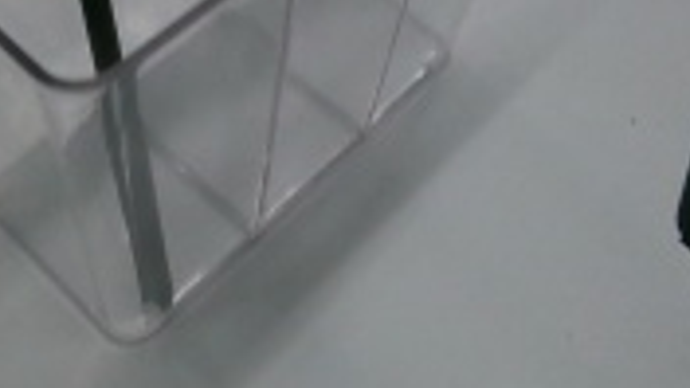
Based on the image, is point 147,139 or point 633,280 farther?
point 633,280

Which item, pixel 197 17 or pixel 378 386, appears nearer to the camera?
pixel 197 17

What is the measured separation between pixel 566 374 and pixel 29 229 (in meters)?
0.127

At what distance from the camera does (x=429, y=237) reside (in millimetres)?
219

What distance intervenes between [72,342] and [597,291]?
0.127 metres

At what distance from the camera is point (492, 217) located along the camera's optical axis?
0.225 m

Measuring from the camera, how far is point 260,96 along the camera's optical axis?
5.93 inches

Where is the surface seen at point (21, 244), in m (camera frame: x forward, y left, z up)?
(0.200, 0.079, -0.013)

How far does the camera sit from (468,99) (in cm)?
24.2

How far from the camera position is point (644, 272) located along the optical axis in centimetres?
22.4

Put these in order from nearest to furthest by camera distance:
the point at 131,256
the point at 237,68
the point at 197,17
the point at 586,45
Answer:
1. the point at 197,17
2. the point at 237,68
3. the point at 131,256
4. the point at 586,45

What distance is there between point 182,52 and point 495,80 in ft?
0.481

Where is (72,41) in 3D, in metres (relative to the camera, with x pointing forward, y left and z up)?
(0.195, 0.065, 0.037)

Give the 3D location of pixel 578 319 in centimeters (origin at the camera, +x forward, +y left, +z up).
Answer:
(21.5, -5.5, -3.0)

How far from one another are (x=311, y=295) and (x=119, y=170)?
88mm

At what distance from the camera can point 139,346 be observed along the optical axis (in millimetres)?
194

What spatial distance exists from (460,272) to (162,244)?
82 millimetres

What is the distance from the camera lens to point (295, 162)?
19.7 centimetres

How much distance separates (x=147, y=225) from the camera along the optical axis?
150 millimetres

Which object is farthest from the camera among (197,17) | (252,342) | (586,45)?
(586,45)

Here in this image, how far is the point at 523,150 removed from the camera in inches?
9.31

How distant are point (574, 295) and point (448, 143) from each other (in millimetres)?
50
